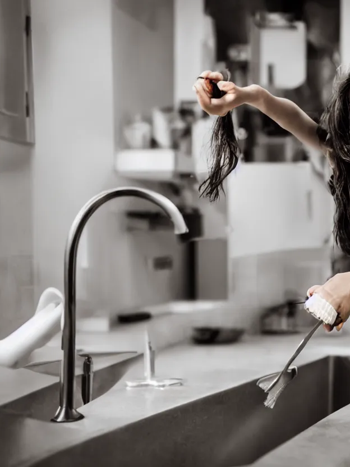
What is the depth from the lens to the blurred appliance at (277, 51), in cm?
142.4
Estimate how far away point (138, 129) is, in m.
1.339
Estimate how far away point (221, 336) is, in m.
1.436
